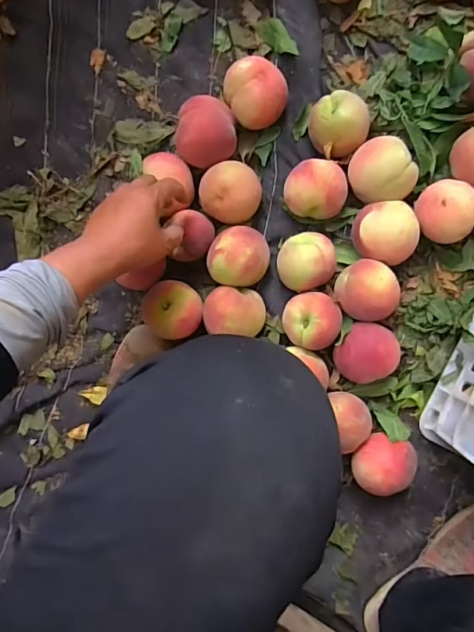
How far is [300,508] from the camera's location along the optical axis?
0.640 feet

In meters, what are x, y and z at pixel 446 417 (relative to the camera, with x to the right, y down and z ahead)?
(0.253, 0.122, 0.539)

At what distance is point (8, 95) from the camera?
0.59 m

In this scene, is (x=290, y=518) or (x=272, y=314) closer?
(x=290, y=518)

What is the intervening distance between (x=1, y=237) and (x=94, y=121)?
209mm

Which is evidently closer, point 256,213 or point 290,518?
point 290,518

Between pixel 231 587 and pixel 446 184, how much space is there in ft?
1.54

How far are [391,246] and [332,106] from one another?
17.7cm

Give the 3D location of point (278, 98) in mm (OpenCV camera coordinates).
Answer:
(48, -254, 521)

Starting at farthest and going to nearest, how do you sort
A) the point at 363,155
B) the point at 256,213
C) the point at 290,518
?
1. the point at 256,213
2. the point at 363,155
3. the point at 290,518

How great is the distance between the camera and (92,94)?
1.932 ft

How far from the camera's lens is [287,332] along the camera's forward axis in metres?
0.55

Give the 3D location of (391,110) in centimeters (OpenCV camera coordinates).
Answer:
(19.0, -25.2, 54.8)

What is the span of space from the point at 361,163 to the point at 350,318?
18.4cm

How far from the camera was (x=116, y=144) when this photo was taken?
59.0 cm

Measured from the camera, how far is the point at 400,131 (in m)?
0.55

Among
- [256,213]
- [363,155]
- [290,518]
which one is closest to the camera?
[290,518]

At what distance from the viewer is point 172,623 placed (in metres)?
0.19

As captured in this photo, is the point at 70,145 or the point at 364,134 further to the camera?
the point at 70,145

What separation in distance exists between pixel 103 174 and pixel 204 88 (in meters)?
0.17

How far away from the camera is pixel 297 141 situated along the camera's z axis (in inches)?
22.04

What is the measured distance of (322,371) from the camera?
0.54m

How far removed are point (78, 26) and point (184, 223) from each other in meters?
0.31
